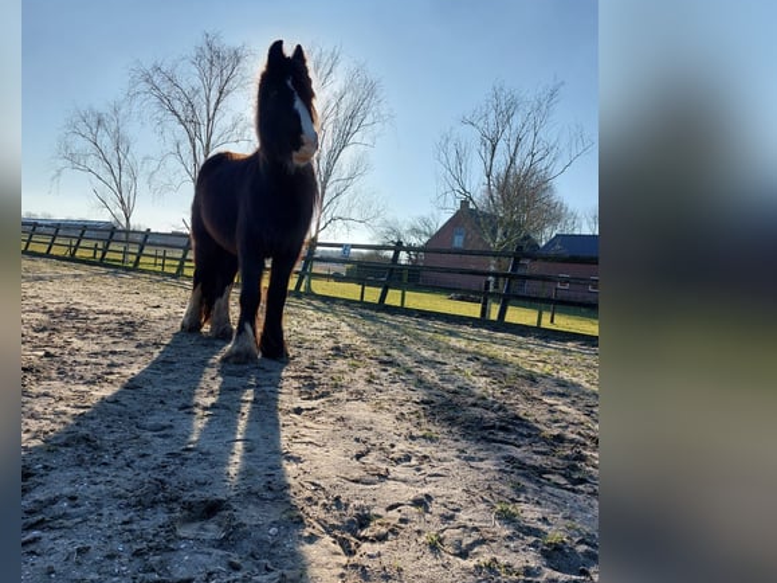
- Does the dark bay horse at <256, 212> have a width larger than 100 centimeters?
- Nope
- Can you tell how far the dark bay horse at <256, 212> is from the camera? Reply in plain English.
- From the lens, the dark bay horse at <256, 212> is about 340 centimeters away.
